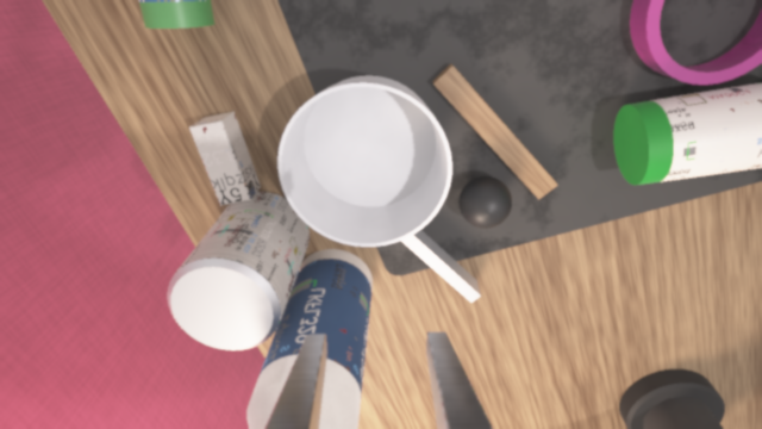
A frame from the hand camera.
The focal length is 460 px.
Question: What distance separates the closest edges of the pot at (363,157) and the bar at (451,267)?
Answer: 9 millimeters

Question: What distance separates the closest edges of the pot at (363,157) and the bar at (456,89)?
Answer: 13 millimeters

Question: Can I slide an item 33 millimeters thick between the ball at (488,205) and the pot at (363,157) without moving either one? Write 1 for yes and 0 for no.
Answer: 0

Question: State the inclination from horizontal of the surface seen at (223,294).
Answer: 0 deg

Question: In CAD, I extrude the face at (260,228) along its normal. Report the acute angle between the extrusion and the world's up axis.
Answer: 90 deg

